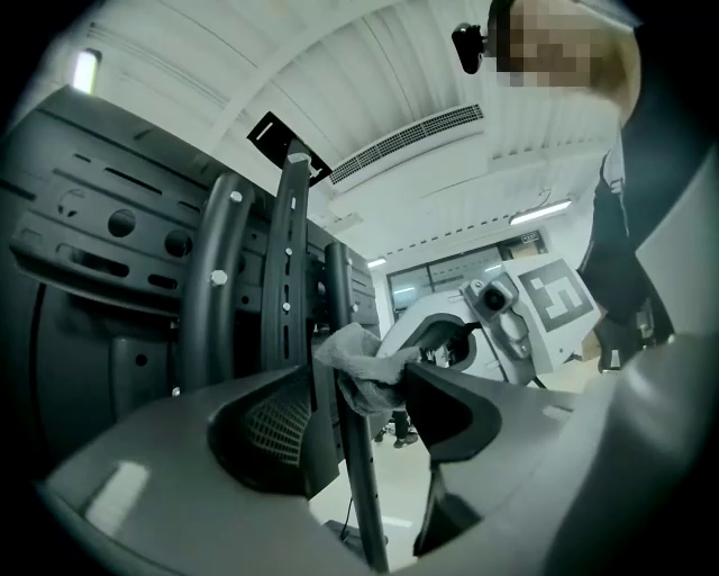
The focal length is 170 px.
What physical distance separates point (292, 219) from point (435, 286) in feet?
12.314

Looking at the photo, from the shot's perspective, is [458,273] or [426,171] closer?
[426,171]

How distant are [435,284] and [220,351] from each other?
391.3 cm

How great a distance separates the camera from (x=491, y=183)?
5.894ft

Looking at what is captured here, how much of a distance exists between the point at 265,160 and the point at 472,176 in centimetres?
202.2

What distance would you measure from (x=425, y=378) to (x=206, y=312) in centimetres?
15.9

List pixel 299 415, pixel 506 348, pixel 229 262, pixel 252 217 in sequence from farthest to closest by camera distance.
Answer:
pixel 252 217, pixel 229 262, pixel 506 348, pixel 299 415

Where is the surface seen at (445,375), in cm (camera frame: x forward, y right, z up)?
(6.4, 3.8, -4.0)

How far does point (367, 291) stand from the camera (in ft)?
1.649

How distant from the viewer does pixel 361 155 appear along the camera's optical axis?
1211 mm

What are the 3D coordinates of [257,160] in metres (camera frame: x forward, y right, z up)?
(1.256, -0.942, 1.170)

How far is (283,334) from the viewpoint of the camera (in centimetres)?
21.9

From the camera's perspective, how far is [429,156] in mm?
1167

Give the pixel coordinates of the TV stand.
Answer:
(362, 495)

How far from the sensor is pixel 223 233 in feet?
0.440

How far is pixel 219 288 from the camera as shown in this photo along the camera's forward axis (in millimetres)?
122

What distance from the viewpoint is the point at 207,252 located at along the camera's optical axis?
0.120 m

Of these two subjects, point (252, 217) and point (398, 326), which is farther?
point (252, 217)
